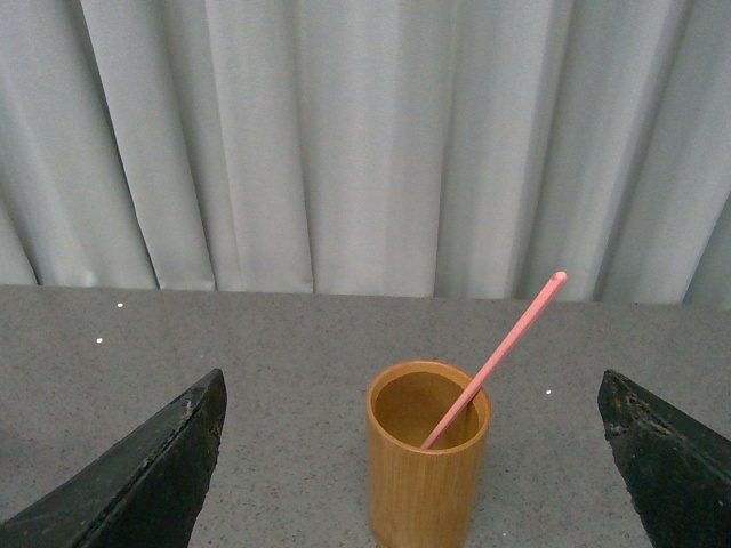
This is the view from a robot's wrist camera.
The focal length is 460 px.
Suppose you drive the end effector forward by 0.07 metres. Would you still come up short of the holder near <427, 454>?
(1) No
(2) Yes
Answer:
2
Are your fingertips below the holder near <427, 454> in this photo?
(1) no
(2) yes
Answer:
1
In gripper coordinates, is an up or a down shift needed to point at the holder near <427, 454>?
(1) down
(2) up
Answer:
1
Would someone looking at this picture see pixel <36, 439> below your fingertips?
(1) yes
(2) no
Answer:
1
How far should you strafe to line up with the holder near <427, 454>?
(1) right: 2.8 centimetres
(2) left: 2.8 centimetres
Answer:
1
